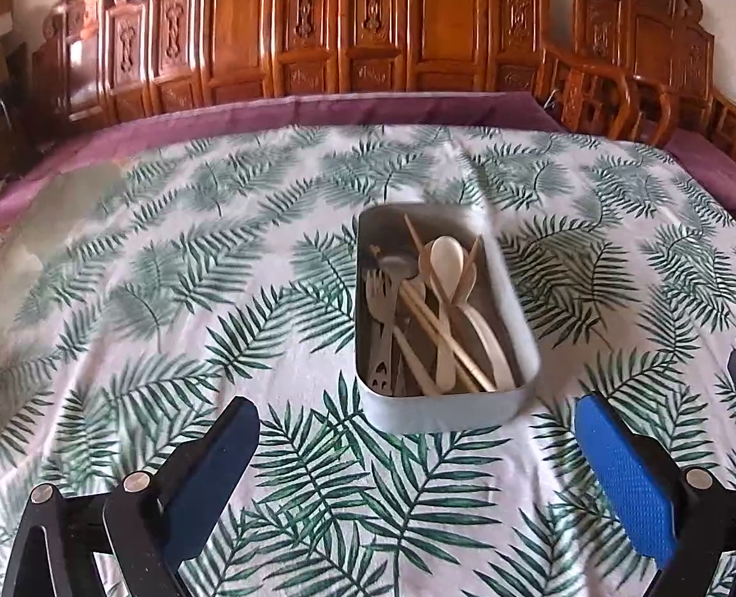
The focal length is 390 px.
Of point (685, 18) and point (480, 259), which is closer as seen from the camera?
point (480, 259)

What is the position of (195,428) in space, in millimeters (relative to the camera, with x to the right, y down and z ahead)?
(-136, 99, 272)

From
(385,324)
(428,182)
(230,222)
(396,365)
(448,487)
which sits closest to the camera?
(448,487)

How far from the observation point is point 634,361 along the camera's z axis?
0.953 ft

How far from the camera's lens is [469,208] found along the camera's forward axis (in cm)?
36.5

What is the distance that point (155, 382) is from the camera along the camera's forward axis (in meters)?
0.301

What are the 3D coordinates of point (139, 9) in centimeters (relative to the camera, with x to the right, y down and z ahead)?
(-89.3, -103.6, 96.5)

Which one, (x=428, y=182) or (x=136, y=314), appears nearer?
(x=136, y=314)

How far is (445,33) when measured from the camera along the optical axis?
1.040 meters

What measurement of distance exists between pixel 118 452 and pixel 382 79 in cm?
124.2

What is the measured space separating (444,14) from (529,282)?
110.8 centimetres

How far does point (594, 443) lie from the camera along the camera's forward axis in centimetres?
9.4

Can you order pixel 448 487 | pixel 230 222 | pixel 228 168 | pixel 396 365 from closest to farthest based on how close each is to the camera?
pixel 448 487
pixel 396 365
pixel 230 222
pixel 228 168

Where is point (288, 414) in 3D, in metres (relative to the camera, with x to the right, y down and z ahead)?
(-0.061, 0.087, 0.282)

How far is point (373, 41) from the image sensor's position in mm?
1066

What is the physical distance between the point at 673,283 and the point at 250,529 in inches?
19.09

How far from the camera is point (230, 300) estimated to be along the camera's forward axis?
1.203 ft

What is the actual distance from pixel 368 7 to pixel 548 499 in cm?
133.5

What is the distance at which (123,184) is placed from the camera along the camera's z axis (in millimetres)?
565

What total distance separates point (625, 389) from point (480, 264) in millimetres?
183

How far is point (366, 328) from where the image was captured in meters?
0.314

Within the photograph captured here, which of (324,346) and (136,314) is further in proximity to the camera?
(136,314)

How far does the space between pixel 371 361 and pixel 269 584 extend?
183mm
